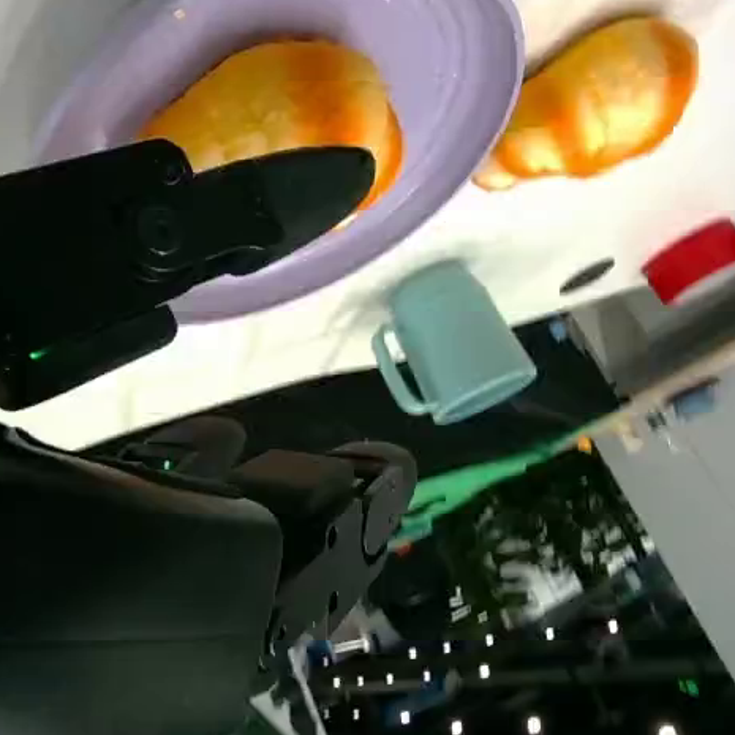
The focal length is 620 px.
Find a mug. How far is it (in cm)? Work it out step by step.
Pixel: (454, 348)
Endpoints: (399, 281), (482, 409)
Span in the image = sqrt((482 - 399)**2 + (409 - 281)**2) = 153 px
Physical span ~ 11.0 cm
Distance = focal length * physical span / span in the image = 620 * 11.0 / 153 = 44.6 cm
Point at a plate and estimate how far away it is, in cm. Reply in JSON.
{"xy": [454, 94], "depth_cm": 25.4}
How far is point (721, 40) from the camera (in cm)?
31.8
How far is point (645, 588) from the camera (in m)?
3.29
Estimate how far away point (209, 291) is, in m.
0.30
